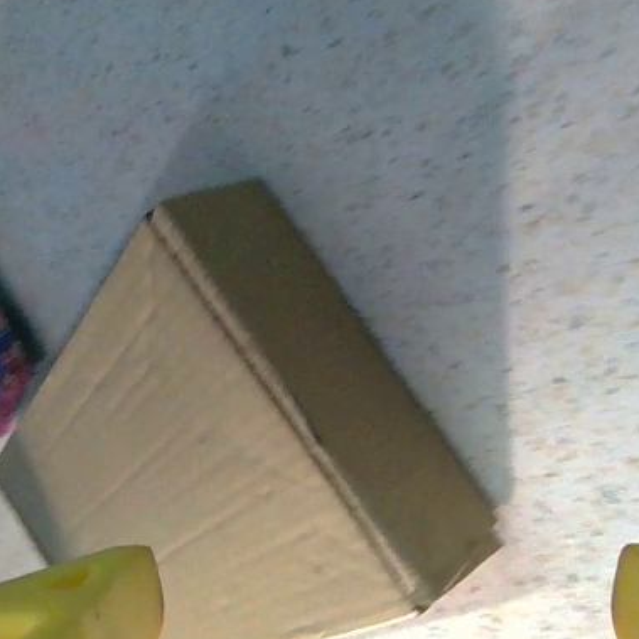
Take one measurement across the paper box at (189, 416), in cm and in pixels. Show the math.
True size ≈ 15.7 cm
Edges: (100, 291), (343, 633)
Apparent size = √((343 - 100)² + (633 - 291)²) = 420 px
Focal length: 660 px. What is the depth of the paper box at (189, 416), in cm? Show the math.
Depth = focal length × true size / apparent size = 660 × 15.7 / 420 = 24.7 cm
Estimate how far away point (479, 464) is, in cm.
24.6
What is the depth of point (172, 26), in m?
0.251
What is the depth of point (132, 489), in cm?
29.6
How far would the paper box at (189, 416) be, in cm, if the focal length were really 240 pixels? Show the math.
Depth = focal length × true size / apparent size = 240 × 15.7 / 420 = 9.0 cm
